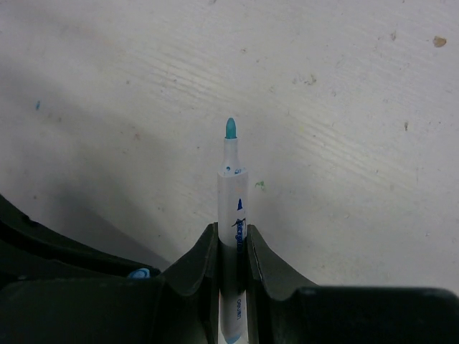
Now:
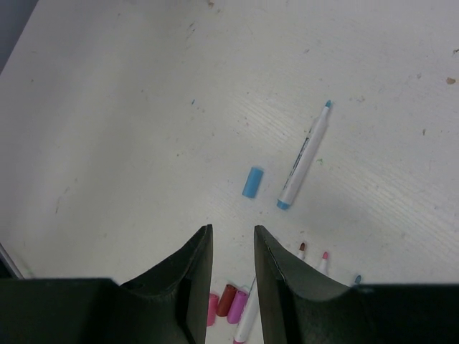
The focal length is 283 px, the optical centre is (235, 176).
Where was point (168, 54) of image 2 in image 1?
out of view
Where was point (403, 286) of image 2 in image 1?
on the gripper
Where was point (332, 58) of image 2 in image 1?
[257, 12]
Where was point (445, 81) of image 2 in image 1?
[431, 42]
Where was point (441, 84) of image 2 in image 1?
[426, 47]
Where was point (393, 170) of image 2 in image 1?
[367, 187]
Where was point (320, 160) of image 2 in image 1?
[261, 184]
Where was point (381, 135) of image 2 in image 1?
[347, 135]
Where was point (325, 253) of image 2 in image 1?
hidden
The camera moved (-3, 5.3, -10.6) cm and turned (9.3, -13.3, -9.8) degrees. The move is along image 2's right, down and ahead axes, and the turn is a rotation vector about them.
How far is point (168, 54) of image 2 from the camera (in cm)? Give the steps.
In image 1: out of view, so can't triangulate
Depth by eye ≈ 34.4 cm
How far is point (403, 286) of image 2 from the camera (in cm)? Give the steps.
In image 1: it moves with the camera, so can't triangulate
Depth by eye ≈ 3.6 cm
